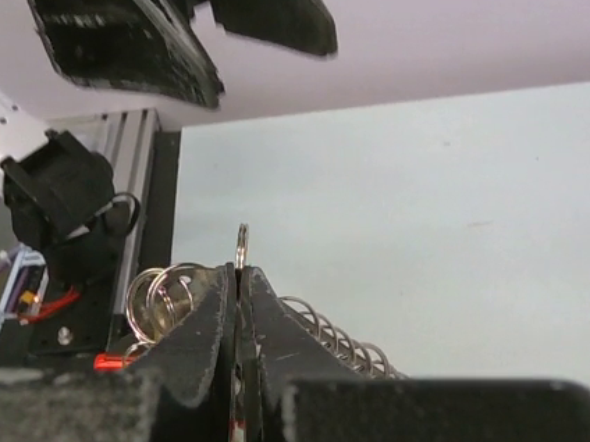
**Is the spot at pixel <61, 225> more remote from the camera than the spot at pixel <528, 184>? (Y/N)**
N

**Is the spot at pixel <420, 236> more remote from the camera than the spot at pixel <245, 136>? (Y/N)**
N

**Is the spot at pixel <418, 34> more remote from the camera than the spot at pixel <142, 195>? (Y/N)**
Y

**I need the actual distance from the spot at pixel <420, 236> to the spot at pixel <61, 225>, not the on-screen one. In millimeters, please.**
Roughly 338 mm

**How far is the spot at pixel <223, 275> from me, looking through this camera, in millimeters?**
Roughly 133 mm

